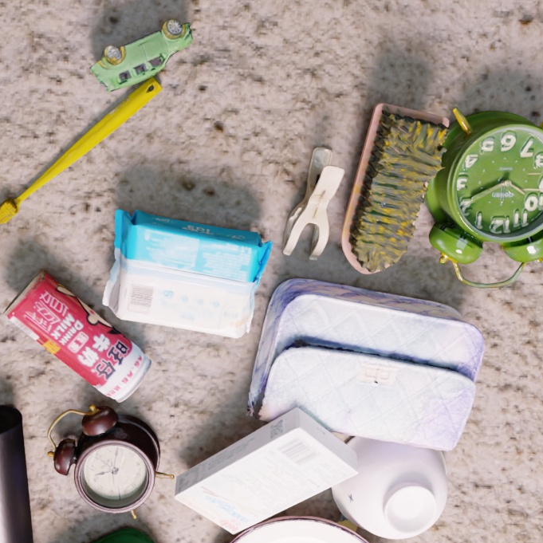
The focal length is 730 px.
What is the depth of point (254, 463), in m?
0.667
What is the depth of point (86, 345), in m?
0.636
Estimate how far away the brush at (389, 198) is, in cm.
63.0
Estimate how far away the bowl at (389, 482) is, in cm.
70.4
